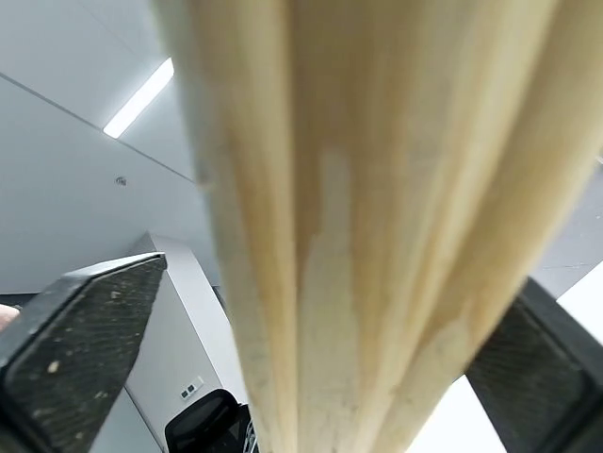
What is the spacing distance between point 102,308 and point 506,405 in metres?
0.095

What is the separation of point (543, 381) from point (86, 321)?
3.64 inches

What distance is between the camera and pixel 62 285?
0.209ft

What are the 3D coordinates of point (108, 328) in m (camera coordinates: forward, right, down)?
(0.069, -0.045, 0.020)

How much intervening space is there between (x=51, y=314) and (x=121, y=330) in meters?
0.022

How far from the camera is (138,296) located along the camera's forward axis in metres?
0.084

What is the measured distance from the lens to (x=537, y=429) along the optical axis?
55 millimetres

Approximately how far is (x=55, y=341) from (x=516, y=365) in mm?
92

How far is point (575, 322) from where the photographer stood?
0.187 feet

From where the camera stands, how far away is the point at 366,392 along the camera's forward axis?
0.255 ft

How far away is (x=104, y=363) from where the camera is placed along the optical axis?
6.7cm

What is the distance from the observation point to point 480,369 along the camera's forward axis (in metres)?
0.070

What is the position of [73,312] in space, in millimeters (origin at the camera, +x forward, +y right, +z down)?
(59, -46, 14)

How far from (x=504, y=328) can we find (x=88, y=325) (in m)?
0.091

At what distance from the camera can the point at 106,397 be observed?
0.221ft

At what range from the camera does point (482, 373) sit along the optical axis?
0.070 metres

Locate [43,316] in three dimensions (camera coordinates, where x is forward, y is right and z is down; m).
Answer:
(0.055, -0.049, 0.014)
